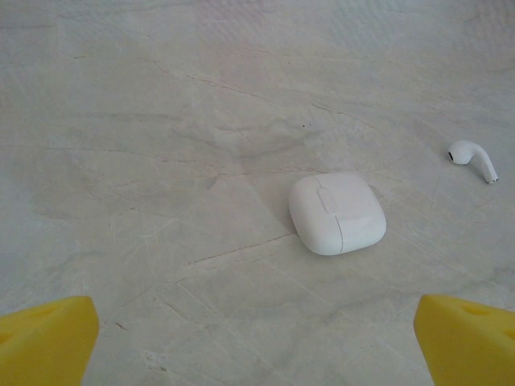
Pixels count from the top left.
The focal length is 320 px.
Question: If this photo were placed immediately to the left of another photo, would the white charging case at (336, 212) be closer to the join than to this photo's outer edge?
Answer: Yes.

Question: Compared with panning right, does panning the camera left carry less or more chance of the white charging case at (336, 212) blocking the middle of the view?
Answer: Less.

